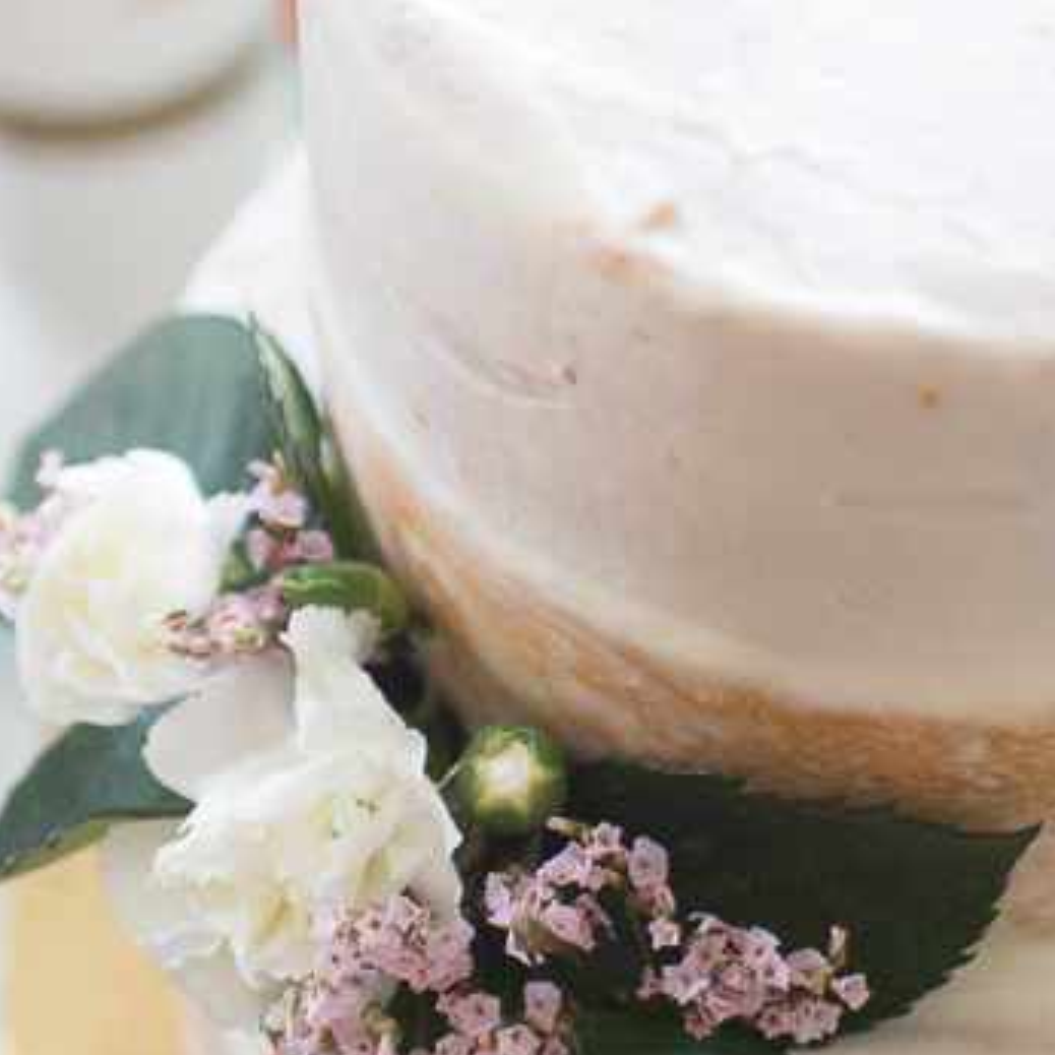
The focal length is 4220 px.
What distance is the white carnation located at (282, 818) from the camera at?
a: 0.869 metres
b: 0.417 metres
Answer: b
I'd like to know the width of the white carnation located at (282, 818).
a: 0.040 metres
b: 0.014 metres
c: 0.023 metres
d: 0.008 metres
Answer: a
